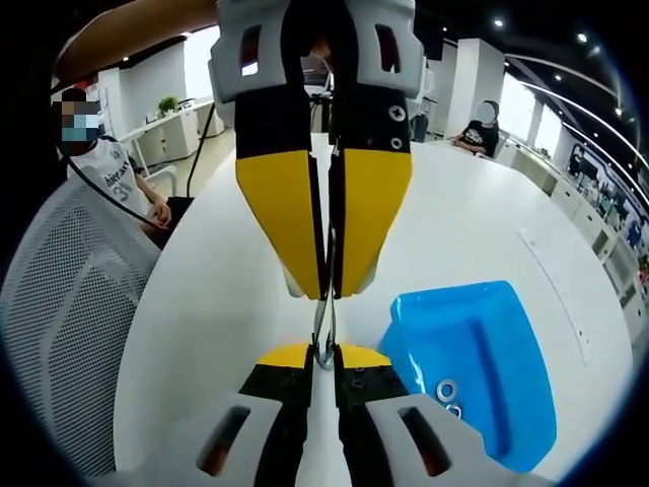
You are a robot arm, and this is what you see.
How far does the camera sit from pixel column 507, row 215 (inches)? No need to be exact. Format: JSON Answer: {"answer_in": 13}
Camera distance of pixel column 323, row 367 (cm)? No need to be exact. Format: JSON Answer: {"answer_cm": 14}
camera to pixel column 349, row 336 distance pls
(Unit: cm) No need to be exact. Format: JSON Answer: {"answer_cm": 16}
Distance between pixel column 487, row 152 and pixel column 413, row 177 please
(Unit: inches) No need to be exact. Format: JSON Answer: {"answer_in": 71}
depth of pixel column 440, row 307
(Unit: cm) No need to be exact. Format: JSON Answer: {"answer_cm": 14}
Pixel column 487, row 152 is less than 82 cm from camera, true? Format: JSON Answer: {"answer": false}
